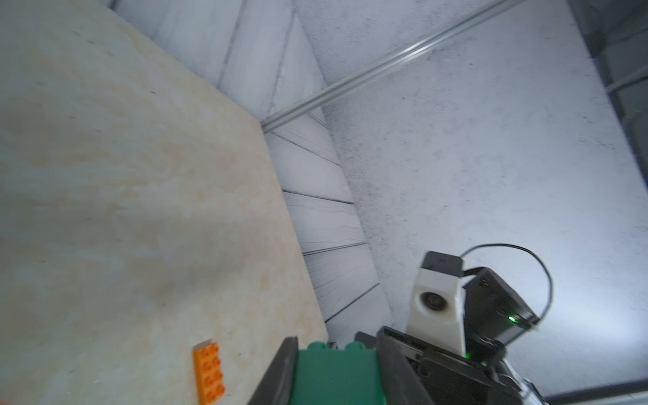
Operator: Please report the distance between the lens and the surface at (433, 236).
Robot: 29.1 in
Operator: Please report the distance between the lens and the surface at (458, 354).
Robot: 7.6 in
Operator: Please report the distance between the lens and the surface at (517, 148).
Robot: 26.1 in
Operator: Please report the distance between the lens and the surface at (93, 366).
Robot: 8.0 in
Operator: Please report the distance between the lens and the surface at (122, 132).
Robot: 11.9 in
